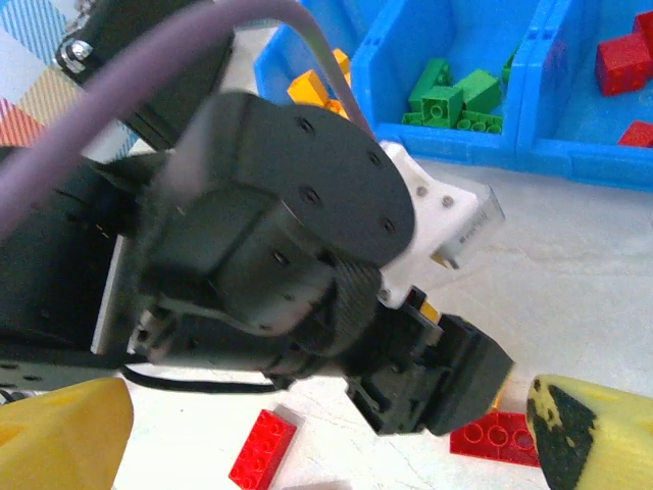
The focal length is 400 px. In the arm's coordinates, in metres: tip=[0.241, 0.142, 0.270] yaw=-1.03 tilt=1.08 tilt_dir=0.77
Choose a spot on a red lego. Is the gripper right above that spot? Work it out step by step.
Red lego: pixel (257, 463)
Where the gripper would land: (466, 468)
Gap right in the picture ≈ -0.171 m
Gap up in the picture ≈ 0.008 m
Picture right, in the arm's axes = (cos(yaw), sin(yaw)) = (cos(-1.03), sin(-1.03)) = (0.515, -0.857)
Picture up, in the arm's axes = (-sin(yaw), cos(yaw)) = (0.857, 0.515)
Move = gap right * picture right + gap up * picture up = -0.171 * (0.515, -0.857) + 0.008 * (0.857, 0.515) = (-0.081, 0.151) m
New position = tip + move = (0.241, 0.142) + (-0.081, 0.151) = (0.160, 0.293) m
Length of the move = sqrt((-0.081)^2 + 0.151^2) = 0.171 m
Lined up (within 0.02 m)? 0.171 >= 0.02, so no
